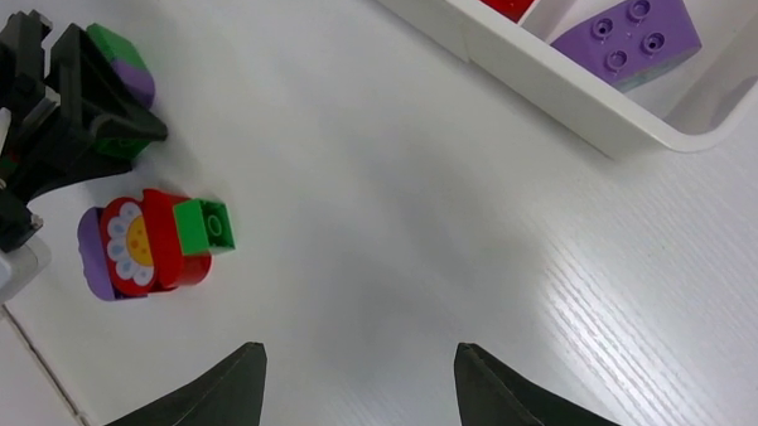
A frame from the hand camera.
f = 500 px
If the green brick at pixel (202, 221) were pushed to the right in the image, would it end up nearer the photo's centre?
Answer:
yes
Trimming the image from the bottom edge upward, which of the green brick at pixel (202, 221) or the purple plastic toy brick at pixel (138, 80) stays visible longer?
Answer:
the purple plastic toy brick
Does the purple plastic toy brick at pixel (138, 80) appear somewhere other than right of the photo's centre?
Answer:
yes
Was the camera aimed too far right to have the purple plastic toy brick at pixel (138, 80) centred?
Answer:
yes
